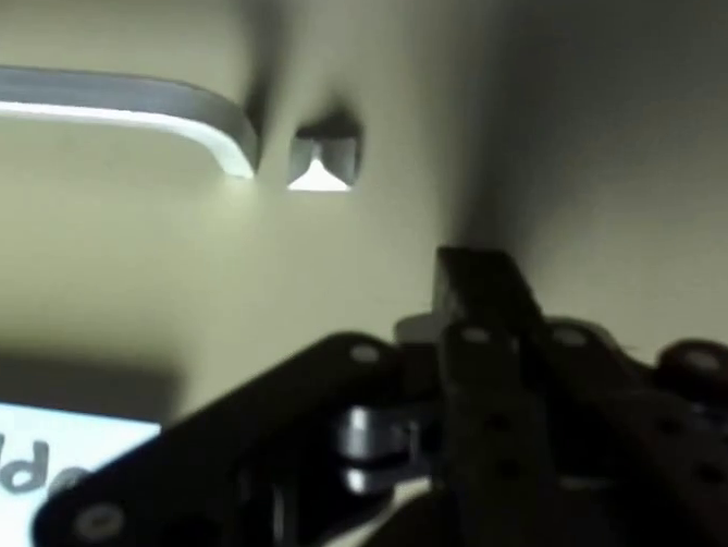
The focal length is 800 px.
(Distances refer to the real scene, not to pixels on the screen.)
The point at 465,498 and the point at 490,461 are 0.8 centimetres apart.
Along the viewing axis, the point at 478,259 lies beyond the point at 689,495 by 7.2 centimetres.
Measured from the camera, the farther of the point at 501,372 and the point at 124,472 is the point at 501,372.
